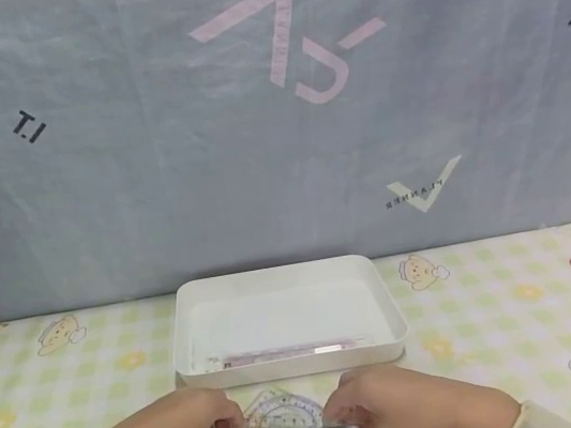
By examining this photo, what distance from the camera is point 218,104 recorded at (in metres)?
0.538

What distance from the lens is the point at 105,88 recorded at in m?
0.504

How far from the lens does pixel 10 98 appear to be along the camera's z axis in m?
0.499

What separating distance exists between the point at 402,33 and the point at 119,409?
54.7cm

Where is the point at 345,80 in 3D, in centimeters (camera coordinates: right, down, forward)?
(6.3, -15.8, 55.0)

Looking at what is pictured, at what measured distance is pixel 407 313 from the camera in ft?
2.129

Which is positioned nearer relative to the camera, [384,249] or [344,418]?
[344,418]

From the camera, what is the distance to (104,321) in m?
0.700

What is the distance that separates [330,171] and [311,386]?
277 mm

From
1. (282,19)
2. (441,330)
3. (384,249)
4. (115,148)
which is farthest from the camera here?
(384,249)

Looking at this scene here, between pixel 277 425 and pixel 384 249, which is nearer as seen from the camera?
pixel 277 425

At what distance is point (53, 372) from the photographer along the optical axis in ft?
2.044

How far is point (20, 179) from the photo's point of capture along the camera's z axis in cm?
55.7

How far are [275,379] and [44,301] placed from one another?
1.205ft

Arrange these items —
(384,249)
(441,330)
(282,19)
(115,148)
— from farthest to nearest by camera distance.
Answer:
(384,249), (441,330), (115,148), (282,19)

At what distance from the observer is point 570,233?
2.524 ft

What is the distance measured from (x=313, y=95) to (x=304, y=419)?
37.8 centimetres

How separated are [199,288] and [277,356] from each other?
0.164 meters

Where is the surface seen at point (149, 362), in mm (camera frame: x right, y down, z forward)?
(-169, 206, 616)

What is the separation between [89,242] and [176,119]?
0.728 ft

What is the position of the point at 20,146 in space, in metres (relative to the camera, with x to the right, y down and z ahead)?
(-0.286, -0.081, 0.530)

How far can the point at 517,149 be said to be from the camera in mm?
690
